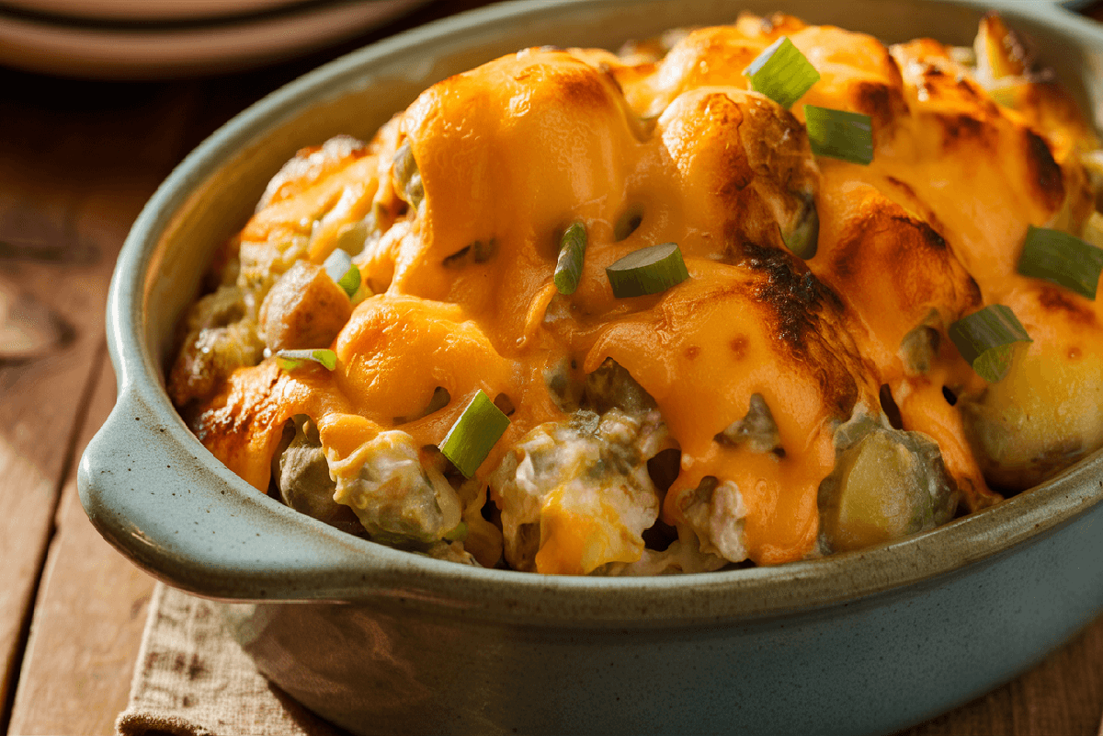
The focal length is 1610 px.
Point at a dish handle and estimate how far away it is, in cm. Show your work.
Pixel: (211, 518)
Endpoints: (84, 452), (381, 591)
Size in pixels = sqrt((381 - 84)**2 + (591 - 452)**2) = 328 px
Actual size ~ 6.5 cm
Depth = focal length * actual size / size in pixels = 1610 * 6.5 / 328 = 31.9 cm
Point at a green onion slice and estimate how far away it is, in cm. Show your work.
Pixel: (474, 433)
Endpoints: (457, 468), (492, 402)
Size in pixels = sqrt((492 - 457)**2 + (468 - 402)**2) = 75 px
Actual size ~ 1.6 cm
Depth = focal length * actual size / size in pixels = 1610 * 1.6 / 75 = 34.3 cm
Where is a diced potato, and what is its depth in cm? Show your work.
Pixel: (886, 491)
Endpoints: (821, 524), (941, 461)
Size in pixels = sqrt((941 - 821)**2 + (524 - 461)**2) = 136 px
Actual size ~ 2.9 cm
Depth = focal length * actual size / size in pixels = 1610 * 2.9 / 136 = 34.3 cm
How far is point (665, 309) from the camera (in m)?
0.341
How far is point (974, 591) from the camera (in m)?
0.335
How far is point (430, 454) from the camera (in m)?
0.343
